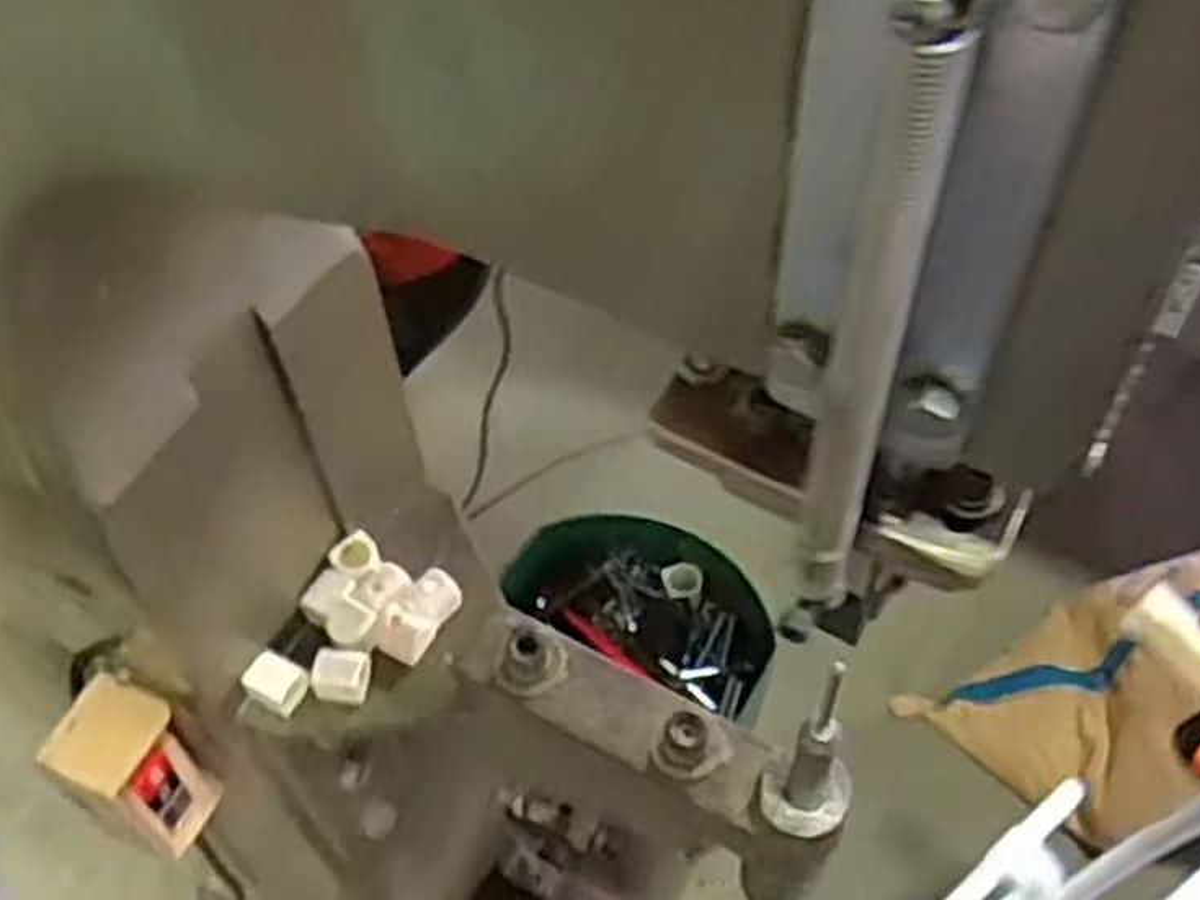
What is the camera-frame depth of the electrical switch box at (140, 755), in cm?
62.2
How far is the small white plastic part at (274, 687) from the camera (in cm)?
58.3
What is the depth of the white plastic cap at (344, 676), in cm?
58.4
